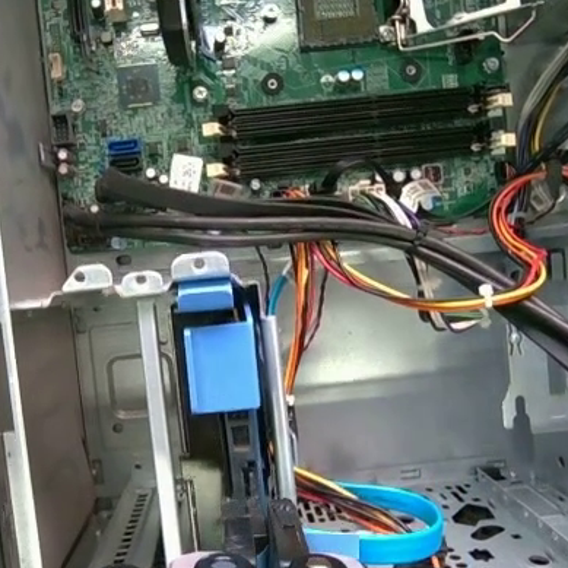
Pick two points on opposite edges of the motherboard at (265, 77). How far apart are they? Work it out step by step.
Real size ≈ 24.6 cm
Endpoints: (47, 77), (504, 77)
Size in the image = 504 − 47 = 457 px
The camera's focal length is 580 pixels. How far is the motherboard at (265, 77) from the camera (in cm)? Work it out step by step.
Depth = focal length × real size ÷ size in the image = 580 × 24.6 ÷ 457 = 31.2 cm
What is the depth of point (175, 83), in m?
0.310
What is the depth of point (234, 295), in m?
0.180
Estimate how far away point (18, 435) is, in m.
0.166
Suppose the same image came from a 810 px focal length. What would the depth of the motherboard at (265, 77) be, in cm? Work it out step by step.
Depth = focal length × real size ÷ size in the image = 810 × 24.6 ÷ 457 = 43.6 cm
